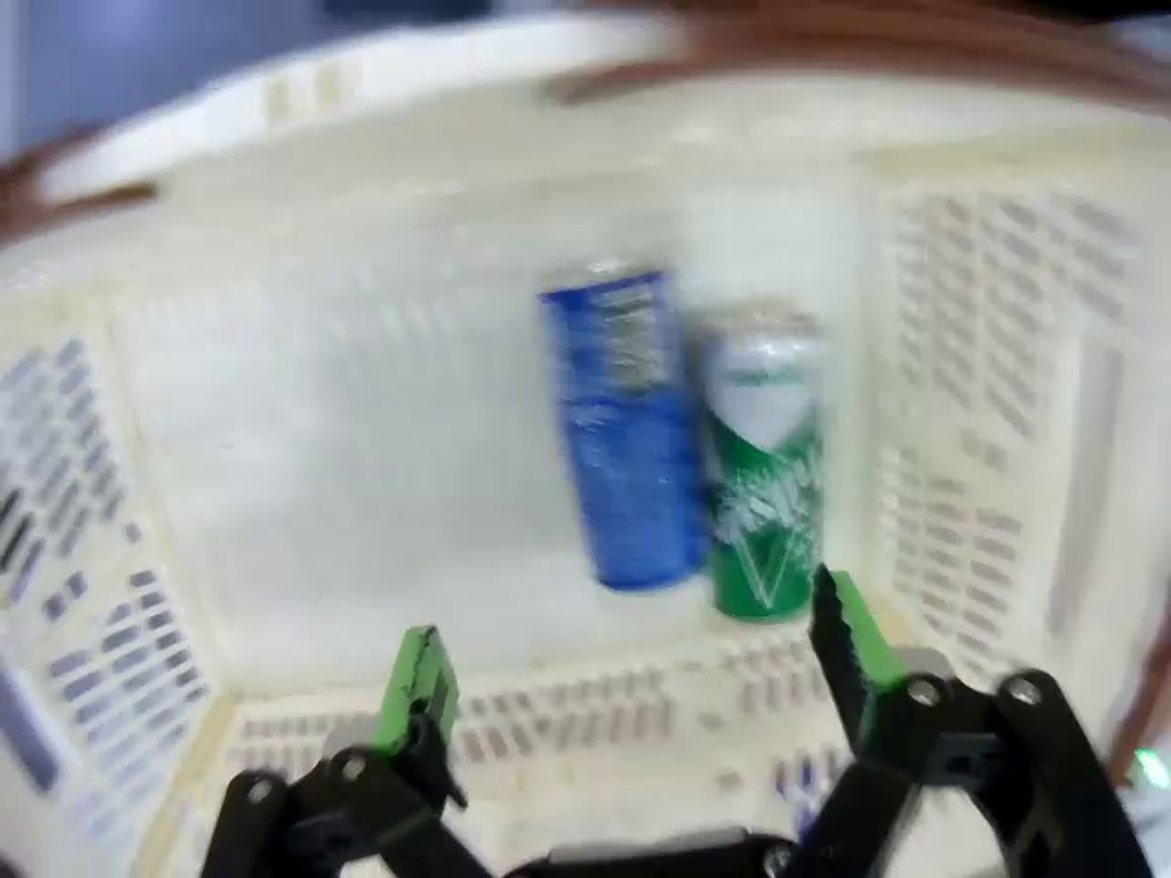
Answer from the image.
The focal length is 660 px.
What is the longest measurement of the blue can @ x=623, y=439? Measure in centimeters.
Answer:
13.7
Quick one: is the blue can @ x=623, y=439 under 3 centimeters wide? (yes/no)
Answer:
no
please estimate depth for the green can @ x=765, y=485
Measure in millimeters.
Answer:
258
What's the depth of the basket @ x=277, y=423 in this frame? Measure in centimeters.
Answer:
28.1
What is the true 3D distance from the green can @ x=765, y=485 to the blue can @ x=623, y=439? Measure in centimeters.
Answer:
6.1
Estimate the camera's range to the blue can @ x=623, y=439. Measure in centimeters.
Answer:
24.9
